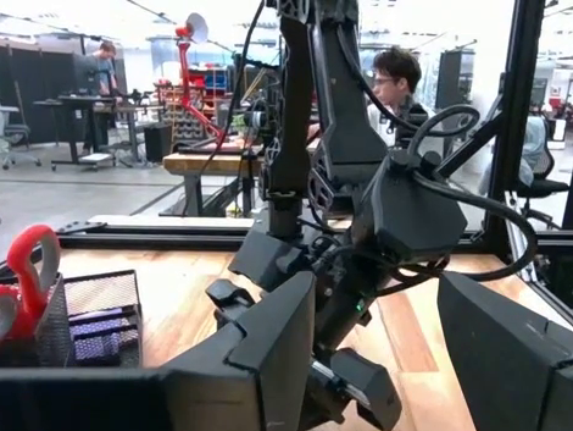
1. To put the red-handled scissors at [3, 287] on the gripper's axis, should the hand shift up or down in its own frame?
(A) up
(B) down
B
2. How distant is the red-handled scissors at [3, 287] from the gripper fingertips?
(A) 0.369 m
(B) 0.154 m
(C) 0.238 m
C
